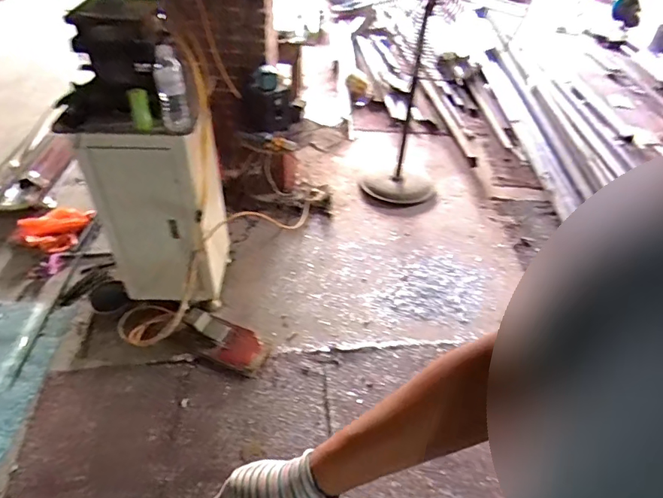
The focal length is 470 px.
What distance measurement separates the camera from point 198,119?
152.0 centimetres

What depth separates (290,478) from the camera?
478 millimetres

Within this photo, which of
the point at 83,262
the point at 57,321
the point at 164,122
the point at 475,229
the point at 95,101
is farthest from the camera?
the point at 475,229

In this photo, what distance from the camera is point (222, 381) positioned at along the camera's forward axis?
69.27 inches

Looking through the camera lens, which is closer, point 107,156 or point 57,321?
point 107,156

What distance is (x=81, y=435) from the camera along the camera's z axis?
1.579m

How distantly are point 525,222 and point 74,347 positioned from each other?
233.2 cm

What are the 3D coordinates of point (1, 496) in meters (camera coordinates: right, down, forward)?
(-1.010, 0.755, 1.429)

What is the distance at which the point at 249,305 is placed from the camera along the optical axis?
2.026 meters

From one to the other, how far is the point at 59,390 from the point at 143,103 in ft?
3.509

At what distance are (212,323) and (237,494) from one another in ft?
4.879

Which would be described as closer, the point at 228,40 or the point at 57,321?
the point at 57,321

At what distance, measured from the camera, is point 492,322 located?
204.7cm

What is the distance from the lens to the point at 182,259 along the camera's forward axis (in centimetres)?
180.1

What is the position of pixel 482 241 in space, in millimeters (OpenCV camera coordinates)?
(817, -43, 2519)

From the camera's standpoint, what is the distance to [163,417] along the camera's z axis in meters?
1.659

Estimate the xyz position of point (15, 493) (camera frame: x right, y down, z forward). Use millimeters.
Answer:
(-973, 753, 1438)

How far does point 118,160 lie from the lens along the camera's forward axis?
58.57 inches

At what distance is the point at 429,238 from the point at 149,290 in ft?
4.641

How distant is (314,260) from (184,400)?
0.929 meters

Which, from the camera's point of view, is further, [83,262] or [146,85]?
[83,262]

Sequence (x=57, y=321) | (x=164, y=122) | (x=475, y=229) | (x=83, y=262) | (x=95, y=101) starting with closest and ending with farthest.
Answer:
(x=164, y=122)
(x=95, y=101)
(x=57, y=321)
(x=83, y=262)
(x=475, y=229)

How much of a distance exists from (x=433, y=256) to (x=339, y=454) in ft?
6.583
